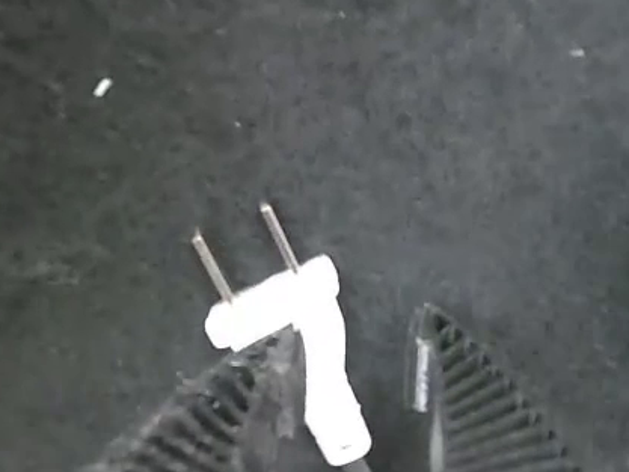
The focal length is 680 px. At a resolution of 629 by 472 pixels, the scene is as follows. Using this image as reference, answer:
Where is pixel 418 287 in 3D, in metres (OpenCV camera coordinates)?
(0.019, 0.009, 0.121)

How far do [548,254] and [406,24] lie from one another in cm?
4.7

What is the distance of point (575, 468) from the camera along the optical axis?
88mm

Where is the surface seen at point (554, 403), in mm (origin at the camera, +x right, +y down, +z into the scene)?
(45, 32, 128)

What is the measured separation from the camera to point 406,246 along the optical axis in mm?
119

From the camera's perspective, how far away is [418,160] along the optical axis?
115mm

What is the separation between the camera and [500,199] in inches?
4.62

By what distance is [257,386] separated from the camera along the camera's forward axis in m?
0.107

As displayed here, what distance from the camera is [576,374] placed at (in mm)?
126

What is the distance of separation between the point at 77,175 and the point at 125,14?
0.088 feet

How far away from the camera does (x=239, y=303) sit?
12.0 centimetres

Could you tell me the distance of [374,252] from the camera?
4.68 inches

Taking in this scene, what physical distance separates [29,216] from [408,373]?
0.071 meters

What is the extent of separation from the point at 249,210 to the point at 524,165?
47 mm

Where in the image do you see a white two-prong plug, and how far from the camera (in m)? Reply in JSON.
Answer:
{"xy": [272, 311], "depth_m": 0.120}
